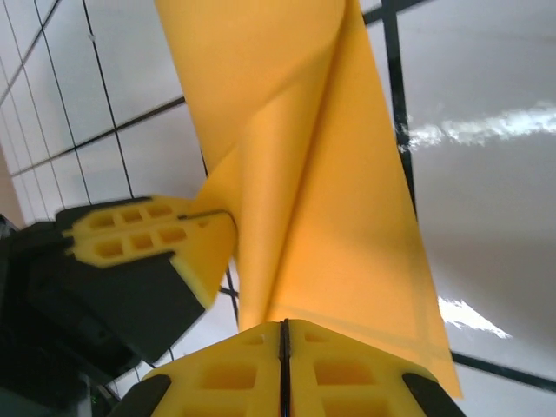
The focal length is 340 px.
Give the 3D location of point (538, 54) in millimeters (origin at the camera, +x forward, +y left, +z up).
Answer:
(72, -55, 33)

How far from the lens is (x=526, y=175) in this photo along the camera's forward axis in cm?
7.8

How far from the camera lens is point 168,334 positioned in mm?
142

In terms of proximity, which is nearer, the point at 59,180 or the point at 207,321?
the point at 207,321

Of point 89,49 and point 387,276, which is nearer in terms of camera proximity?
point 387,276

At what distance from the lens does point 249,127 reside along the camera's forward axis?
0.111 meters

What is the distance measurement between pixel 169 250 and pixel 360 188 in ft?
0.240

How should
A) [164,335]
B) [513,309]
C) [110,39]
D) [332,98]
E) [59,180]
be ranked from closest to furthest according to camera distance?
[513,309], [332,98], [164,335], [110,39], [59,180]

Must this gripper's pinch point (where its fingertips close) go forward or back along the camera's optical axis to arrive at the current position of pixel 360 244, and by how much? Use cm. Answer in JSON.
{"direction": "forward", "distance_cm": 2.2}

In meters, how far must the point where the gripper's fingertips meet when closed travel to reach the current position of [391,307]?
0.041

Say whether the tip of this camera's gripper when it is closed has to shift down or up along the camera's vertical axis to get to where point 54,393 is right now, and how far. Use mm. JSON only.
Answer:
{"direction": "down", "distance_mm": 24}

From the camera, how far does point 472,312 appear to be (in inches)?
3.74

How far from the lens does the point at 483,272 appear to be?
0.296 ft

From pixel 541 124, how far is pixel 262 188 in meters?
0.077

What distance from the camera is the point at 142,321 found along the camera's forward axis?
13.1 centimetres

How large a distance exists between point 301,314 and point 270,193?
2.30 inches

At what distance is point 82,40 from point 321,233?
225mm

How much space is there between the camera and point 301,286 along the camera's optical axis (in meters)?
0.141

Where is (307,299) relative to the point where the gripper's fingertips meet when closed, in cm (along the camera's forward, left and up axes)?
(4.7, -1.0, -0.1)

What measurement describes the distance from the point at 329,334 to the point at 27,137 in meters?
0.494

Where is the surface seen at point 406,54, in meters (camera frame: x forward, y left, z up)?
(0.090, -0.034, 0.042)

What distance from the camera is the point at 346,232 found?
118 millimetres

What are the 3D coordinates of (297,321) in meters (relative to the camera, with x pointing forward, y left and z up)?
(0.087, -0.005, -0.028)

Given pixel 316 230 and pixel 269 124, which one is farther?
pixel 316 230

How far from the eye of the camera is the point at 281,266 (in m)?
0.146

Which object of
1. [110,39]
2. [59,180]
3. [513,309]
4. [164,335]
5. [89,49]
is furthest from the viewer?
[59,180]

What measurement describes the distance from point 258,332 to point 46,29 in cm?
32.3
